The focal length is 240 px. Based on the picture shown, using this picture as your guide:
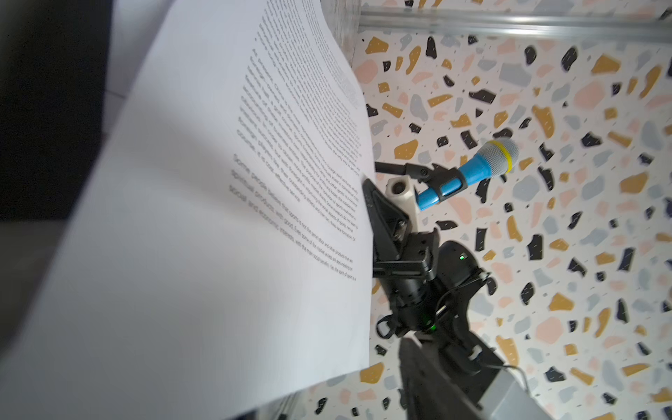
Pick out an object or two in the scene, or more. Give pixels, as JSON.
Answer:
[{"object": "top text sheet", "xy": [203, 217]}]

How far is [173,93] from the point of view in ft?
0.26

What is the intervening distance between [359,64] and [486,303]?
2.005 feet

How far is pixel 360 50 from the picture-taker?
0.57 m

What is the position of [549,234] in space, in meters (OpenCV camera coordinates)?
(0.503, 0.027, 0.539)

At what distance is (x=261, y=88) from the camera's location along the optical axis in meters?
0.12

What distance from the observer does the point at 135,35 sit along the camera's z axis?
0.07m

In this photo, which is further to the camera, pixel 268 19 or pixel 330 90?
pixel 330 90

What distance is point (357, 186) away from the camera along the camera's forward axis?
8.67 inches

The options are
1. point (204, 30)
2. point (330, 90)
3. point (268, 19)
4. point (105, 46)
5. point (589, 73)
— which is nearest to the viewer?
point (105, 46)

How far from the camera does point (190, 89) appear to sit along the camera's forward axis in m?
0.08

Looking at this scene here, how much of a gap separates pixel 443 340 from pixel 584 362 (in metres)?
0.55

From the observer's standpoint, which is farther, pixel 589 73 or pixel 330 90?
pixel 589 73

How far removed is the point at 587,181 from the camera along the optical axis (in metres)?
0.53

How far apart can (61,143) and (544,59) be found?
0.79 meters

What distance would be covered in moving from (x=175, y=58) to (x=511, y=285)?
2.255 feet

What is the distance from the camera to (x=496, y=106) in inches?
21.41

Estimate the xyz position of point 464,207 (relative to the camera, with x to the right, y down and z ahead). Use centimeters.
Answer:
(31.5, -3.1, 55.2)
